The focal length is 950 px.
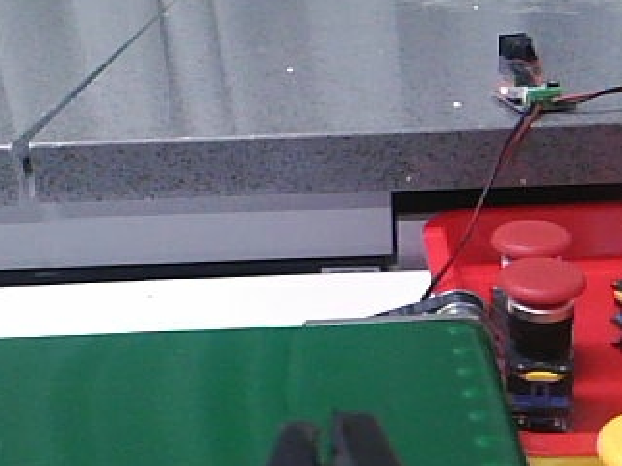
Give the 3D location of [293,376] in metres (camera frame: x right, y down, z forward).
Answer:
(-0.007, 0.056, 0.368)

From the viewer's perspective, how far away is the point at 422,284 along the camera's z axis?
586mm

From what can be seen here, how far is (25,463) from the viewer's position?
0.328 metres

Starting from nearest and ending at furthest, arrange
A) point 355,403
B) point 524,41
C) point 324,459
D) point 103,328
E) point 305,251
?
1. point 324,459
2. point 355,403
3. point 103,328
4. point 305,251
5. point 524,41

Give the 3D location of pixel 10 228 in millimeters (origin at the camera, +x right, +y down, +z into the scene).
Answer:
(-191, -3, 605)

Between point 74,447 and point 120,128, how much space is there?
0.299 metres

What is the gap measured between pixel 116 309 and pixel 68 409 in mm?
229

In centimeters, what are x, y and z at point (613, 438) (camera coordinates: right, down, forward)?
(9.8, 6.6, 30.7)

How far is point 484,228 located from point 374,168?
82 millimetres

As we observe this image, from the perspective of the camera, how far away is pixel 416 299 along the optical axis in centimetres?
56.9

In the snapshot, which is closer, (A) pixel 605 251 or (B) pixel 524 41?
(A) pixel 605 251

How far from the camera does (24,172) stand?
577 mm

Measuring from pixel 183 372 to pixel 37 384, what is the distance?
0.057m

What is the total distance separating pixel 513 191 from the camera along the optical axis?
0.582 m

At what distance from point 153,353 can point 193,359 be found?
0.060ft

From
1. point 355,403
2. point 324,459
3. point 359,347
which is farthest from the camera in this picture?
point 359,347

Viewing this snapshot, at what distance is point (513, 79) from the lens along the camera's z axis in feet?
2.009

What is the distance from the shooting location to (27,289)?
0.614 metres

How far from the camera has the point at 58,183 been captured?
580mm

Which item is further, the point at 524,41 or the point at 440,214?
the point at 524,41

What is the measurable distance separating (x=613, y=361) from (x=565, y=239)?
83mm

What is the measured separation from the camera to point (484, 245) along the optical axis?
1.949 feet

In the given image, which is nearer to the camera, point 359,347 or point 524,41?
point 359,347
